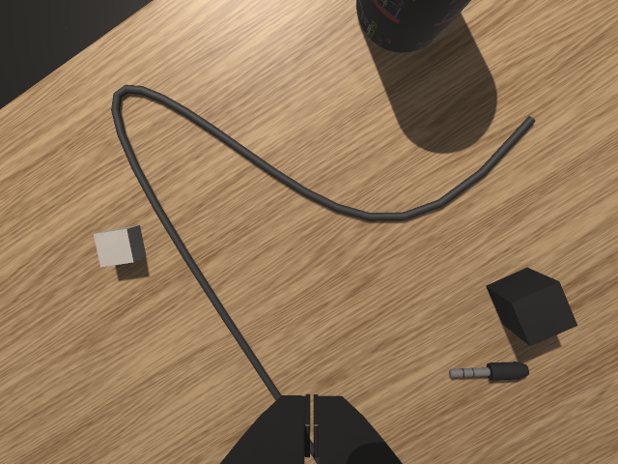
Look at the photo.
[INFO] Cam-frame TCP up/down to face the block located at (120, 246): up
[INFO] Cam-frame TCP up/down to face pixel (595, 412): down
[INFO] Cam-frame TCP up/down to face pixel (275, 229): up
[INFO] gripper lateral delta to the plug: right 14 cm
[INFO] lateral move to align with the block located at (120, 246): left 13 cm
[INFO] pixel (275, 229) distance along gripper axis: 21 cm
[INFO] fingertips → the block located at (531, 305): 22 cm
